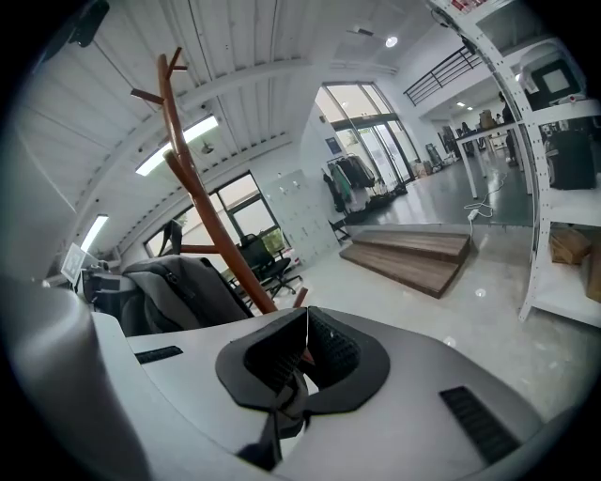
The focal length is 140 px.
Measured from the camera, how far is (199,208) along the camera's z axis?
0.21m

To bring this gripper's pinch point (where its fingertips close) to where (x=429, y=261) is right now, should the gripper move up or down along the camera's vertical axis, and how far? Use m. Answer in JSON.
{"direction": "down", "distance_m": 0.146}

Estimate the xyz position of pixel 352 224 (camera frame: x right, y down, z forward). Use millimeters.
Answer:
(989, -334, 3000)

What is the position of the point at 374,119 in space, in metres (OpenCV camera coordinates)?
(2.257, -4.067, 3.665)

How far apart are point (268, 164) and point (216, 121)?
5.838ft

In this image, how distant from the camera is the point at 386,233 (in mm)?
1969

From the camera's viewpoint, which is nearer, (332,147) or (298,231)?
(298,231)

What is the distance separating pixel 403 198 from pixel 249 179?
3.63 m

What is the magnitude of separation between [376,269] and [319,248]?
4.711 feet

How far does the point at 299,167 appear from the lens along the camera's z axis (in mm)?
3059

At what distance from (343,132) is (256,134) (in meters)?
2.60

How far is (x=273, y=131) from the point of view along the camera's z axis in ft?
8.25

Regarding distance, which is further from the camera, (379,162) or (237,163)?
(379,162)

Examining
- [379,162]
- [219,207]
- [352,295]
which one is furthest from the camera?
[379,162]

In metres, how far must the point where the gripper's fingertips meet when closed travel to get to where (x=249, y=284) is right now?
0.18

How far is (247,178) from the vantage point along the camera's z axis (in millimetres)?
3088

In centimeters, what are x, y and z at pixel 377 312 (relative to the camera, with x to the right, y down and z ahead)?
(60.6, 62.6, 108.5)

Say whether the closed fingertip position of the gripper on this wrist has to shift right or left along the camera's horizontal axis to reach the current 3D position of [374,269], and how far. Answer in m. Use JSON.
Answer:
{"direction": "right", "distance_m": 0.802}

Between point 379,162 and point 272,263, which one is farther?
point 379,162

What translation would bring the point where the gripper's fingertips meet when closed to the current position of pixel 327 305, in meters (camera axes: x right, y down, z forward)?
(0.234, 0.690, 1.412)

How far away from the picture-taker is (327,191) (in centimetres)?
321.5

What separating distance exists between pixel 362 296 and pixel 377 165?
410.4 cm

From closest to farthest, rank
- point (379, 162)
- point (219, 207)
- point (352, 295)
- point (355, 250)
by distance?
point (352, 295) → point (355, 250) → point (219, 207) → point (379, 162)

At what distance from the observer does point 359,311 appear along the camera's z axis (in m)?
1.21

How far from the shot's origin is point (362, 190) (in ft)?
10.87

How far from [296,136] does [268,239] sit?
2.49 metres

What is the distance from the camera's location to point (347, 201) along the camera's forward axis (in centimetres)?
304.2
